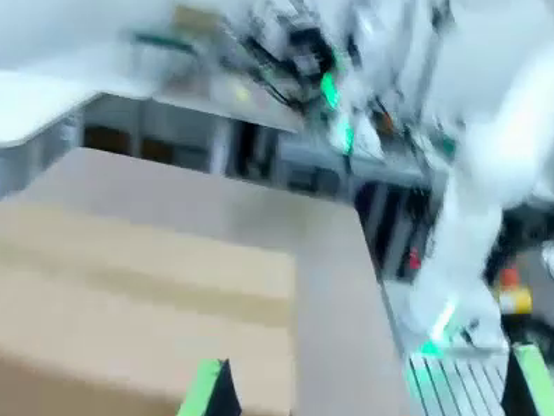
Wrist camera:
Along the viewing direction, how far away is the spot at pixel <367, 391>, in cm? 53.0 cm.
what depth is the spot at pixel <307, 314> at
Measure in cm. 63.5 cm.
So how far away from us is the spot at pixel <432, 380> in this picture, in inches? 30.2 in.
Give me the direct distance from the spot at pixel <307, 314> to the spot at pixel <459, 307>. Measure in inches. 13.9 in.
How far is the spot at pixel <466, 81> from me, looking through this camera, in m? 3.054 m.
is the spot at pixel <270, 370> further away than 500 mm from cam Nope.
